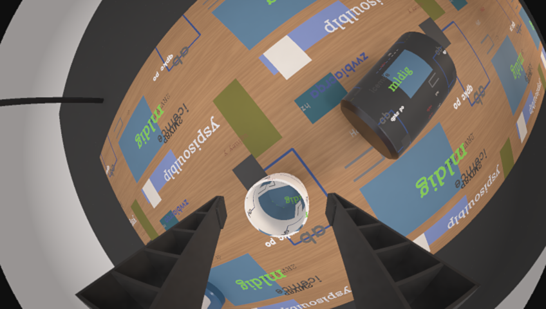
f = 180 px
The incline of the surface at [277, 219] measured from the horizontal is 80°.
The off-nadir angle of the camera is 16°.
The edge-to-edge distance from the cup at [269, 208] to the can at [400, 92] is 7.7 cm.
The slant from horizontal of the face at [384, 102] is 21°.
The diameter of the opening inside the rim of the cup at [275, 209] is 5.7 cm.
